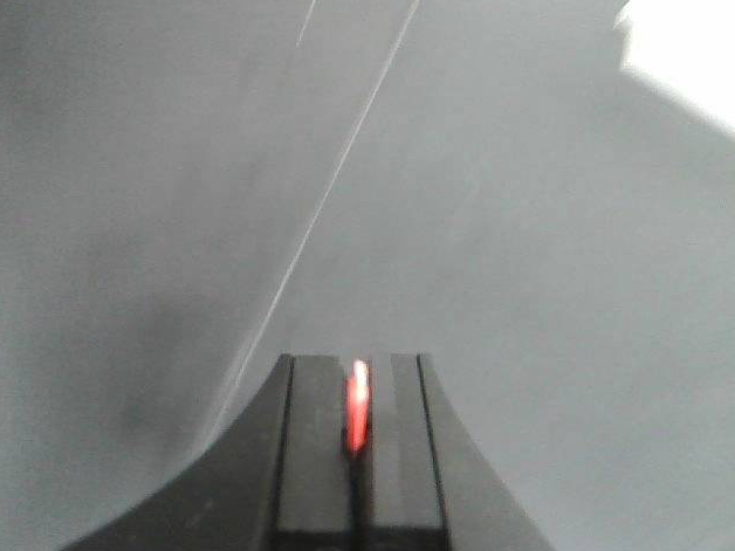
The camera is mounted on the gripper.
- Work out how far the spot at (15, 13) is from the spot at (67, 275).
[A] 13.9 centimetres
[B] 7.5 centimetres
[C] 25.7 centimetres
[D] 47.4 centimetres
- [A]
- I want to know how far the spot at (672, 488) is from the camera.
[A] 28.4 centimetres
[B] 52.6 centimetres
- [A]
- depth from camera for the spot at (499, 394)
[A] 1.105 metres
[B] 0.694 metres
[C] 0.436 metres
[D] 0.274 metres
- [D]
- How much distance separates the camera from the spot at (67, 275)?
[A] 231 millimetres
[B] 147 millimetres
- [A]
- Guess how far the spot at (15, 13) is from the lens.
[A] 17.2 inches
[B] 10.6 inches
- [B]
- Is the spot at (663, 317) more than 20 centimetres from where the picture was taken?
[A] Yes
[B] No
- [A]
